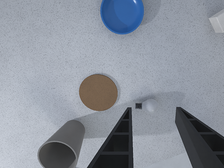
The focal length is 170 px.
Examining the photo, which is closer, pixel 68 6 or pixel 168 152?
pixel 68 6

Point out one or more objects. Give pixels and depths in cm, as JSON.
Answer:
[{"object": "bowl", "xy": [122, 15], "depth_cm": 36.0}, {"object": "bulb", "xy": [148, 106], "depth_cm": 38.4}, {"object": "coaster", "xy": [98, 92], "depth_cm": 41.8}, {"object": "cup", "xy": [60, 151], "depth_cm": 42.1}]

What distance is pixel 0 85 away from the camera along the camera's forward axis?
44.7 cm

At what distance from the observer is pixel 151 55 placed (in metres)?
0.381

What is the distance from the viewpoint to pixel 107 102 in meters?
0.423

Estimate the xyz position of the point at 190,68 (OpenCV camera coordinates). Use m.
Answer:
(0.178, -0.036, 0.379)

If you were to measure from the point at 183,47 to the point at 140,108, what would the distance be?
0.168 meters

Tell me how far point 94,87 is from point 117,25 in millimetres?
153

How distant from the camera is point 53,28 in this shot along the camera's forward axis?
390 mm

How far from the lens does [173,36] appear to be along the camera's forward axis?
1.193 feet

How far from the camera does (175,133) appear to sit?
1.415 feet

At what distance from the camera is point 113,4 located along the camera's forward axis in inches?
14.02

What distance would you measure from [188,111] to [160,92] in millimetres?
86

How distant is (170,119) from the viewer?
16.60 inches

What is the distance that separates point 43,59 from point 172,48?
0.299m

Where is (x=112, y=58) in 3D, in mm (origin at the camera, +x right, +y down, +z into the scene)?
(1, -59, 394)
